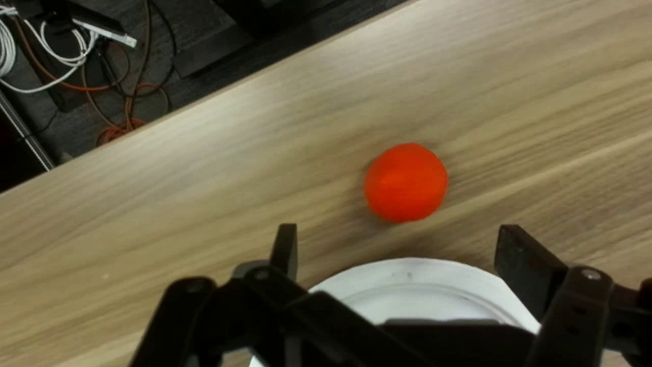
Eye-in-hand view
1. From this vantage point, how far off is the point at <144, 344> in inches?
3.4 inches.
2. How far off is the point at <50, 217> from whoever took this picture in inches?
9.4 inches.
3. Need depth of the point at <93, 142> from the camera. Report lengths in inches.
52.0 inches.
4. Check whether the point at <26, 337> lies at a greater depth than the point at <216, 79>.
No.
